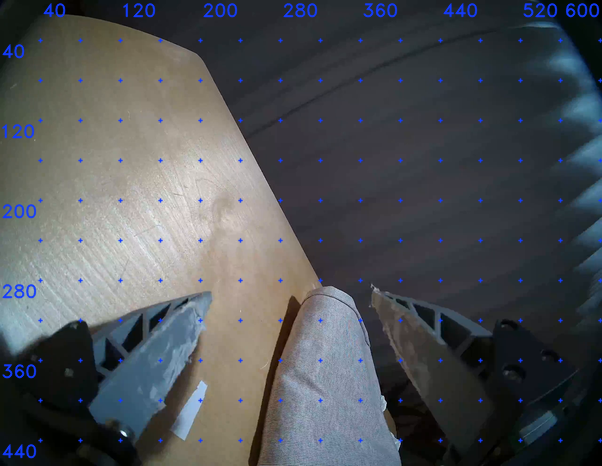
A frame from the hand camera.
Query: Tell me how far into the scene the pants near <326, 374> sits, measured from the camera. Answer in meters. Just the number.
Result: 0.244
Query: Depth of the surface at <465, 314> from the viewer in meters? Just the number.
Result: 1.057
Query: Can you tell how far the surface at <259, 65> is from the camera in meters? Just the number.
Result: 0.811
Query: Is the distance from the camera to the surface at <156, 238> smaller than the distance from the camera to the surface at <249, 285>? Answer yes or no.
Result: yes
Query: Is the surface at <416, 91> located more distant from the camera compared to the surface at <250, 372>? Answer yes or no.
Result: yes
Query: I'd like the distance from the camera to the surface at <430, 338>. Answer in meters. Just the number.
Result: 0.066
